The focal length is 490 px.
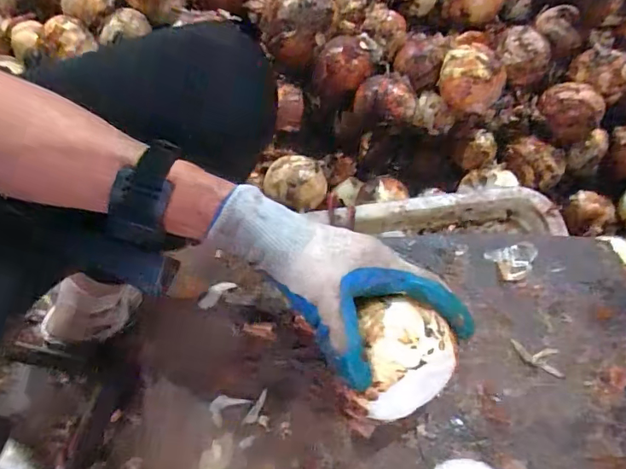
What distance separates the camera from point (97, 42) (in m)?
0.767

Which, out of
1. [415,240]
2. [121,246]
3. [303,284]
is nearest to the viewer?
[303,284]

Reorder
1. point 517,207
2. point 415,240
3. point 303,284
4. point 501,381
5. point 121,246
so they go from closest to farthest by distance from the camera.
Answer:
point 303,284 < point 121,246 < point 501,381 < point 415,240 < point 517,207

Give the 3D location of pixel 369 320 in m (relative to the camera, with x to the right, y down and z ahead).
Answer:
(0.038, 0.058, 0.327)

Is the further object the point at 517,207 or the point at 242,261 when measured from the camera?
the point at 517,207

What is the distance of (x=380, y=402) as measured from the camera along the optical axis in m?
0.324

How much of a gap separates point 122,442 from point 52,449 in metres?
0.085

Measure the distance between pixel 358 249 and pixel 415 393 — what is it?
0.109 m

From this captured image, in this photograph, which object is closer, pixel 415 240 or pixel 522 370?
pixel 522 370

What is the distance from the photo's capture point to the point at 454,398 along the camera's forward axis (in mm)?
394

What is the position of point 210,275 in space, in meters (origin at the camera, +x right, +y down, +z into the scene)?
(-0.087, 0.035, 0.412)

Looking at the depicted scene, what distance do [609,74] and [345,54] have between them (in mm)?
361

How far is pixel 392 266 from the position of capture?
33.2cm

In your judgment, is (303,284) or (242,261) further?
(242,261)

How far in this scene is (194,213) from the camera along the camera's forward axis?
327 millimetres

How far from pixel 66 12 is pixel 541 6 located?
75.0 cm

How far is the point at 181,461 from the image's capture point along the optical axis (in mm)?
639

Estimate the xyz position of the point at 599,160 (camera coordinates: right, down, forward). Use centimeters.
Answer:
(42.3, -10.9, 72.0)

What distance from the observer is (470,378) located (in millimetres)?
400

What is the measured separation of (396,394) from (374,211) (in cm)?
19.7

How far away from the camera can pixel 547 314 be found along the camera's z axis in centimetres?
42.2

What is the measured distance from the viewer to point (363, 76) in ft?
2.295

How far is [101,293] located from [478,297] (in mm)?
406
